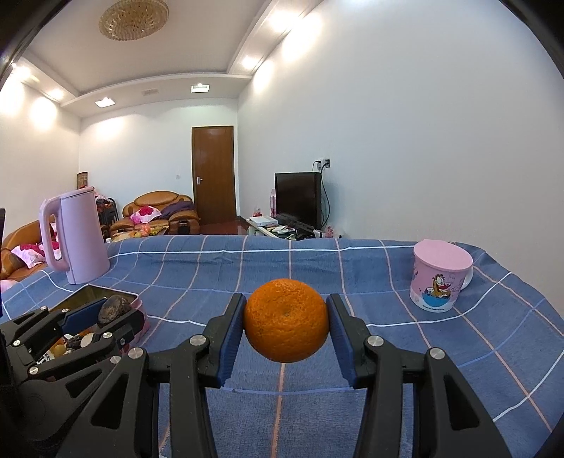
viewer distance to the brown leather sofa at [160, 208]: 3.291 m.
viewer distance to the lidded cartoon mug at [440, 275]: 0.235 m.
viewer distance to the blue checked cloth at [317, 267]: 0.366 m.
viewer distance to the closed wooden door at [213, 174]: 4.045 m.
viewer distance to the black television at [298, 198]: 1.797 m.
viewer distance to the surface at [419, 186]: 0.918 m.
